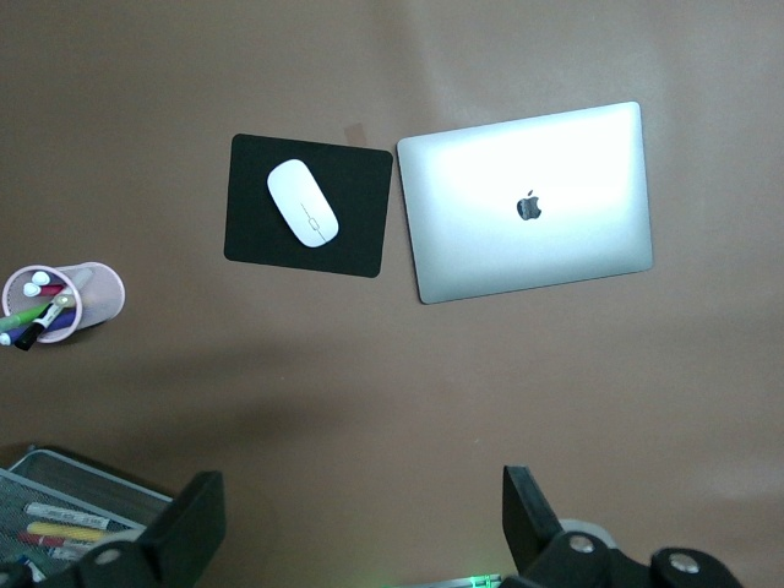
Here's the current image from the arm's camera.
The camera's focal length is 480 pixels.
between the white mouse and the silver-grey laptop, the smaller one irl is the white mouse.
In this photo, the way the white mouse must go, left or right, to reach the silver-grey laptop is right.
